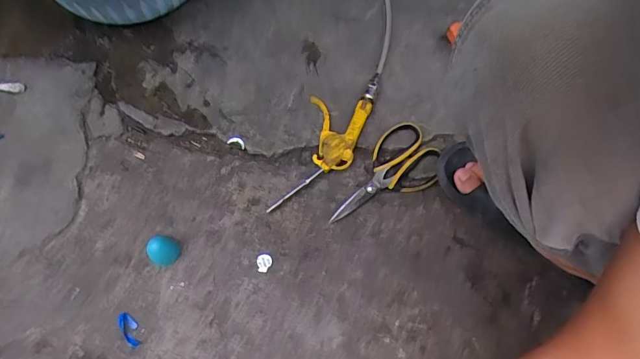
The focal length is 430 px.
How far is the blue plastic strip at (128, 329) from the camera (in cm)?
55.8
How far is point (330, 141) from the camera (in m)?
0.626
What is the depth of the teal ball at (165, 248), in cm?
57.8
